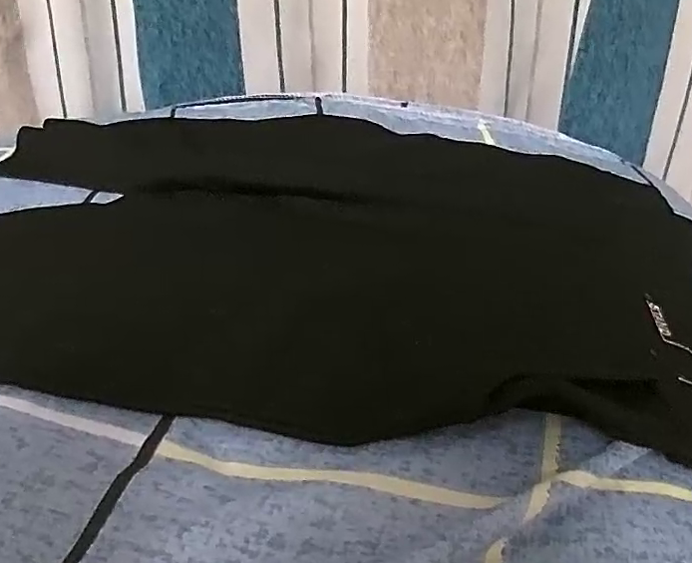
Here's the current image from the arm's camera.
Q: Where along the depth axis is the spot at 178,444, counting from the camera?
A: 24.7cm
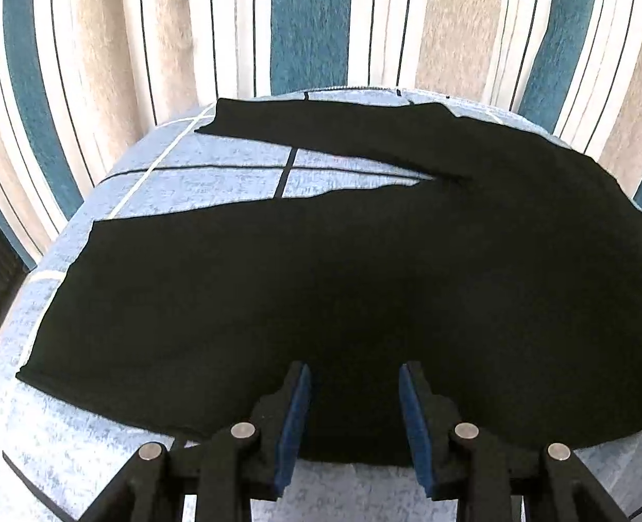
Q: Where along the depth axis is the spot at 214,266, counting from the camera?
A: 18.5cm
